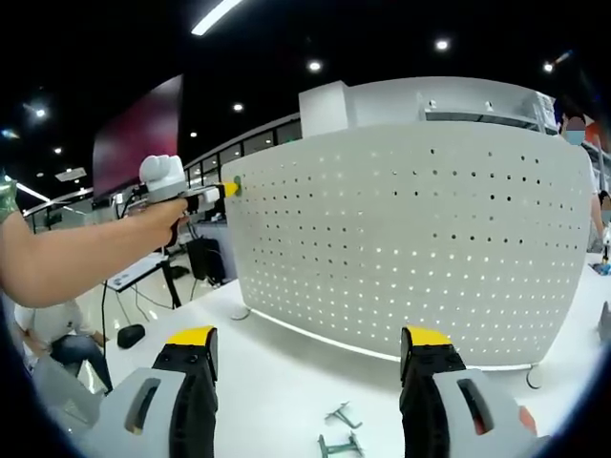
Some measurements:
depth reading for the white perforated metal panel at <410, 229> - 0.232 meters
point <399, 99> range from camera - 2.047 meters
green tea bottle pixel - not found
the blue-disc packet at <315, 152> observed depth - can't see any blue-disc packet
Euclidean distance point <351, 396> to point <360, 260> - 0.214 meters
